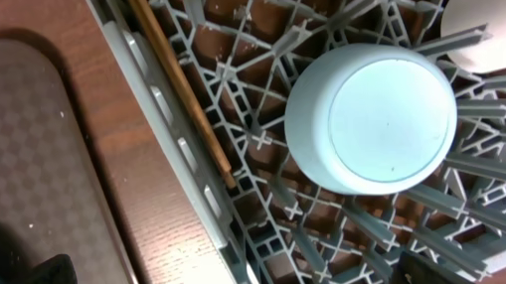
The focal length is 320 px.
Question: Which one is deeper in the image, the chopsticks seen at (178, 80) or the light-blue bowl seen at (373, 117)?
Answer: the chopsticks

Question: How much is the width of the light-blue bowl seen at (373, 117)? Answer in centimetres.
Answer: roughly 11.2 centimetres

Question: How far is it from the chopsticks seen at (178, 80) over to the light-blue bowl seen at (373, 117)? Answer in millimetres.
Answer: roughly 153 millimetres

